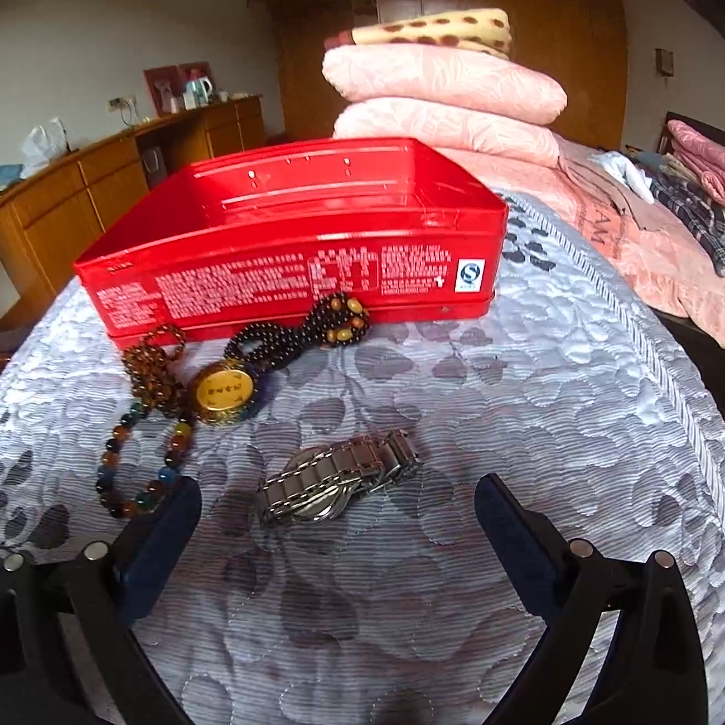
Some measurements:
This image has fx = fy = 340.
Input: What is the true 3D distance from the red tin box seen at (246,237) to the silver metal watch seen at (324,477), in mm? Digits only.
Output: 110
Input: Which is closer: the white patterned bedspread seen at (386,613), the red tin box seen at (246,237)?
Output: white patterned bedspread
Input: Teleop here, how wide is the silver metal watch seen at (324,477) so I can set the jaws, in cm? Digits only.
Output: 2.4
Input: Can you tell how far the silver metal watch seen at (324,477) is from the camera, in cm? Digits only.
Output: 11.8
